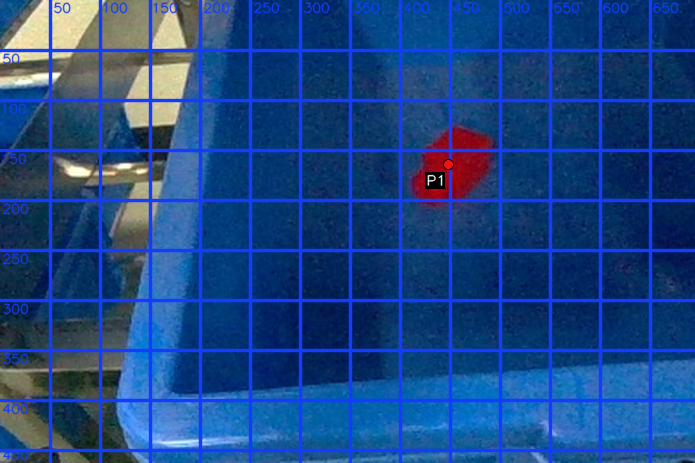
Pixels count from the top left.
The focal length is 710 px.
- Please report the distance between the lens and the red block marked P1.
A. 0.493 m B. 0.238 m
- A
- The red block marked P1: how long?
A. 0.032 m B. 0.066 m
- B
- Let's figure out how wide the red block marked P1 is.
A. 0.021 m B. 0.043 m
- B
